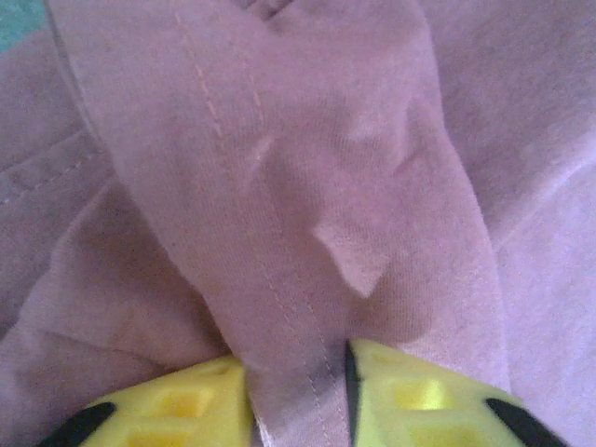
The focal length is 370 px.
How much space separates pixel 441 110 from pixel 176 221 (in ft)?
0.219

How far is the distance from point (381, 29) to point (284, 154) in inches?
1.31

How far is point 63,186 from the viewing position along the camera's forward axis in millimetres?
75

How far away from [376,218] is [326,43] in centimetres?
4.0

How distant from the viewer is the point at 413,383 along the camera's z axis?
71 mm

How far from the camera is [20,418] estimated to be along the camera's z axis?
0.257ft

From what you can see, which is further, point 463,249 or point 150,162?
point 463,249

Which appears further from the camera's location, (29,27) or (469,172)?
(469,172)

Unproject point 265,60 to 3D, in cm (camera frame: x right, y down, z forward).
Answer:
(-0.5, -3.3, 7.2)

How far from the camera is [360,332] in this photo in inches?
3.66

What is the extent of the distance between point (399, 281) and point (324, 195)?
3.0 centimetres

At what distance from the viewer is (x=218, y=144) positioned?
73 millimetres

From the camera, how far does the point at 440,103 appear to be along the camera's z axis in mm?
87

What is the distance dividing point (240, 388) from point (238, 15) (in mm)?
76

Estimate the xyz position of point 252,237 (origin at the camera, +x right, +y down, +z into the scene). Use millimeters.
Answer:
(-9, 3, 79)

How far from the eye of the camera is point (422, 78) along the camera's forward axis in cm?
8.3

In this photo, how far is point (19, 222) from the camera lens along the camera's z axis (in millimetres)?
76

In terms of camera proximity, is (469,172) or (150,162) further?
(469,172)

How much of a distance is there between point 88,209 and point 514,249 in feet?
0.382

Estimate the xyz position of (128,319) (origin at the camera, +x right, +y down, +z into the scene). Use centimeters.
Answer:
(-3.7, 2.1, 8.1)

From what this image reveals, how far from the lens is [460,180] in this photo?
89mm
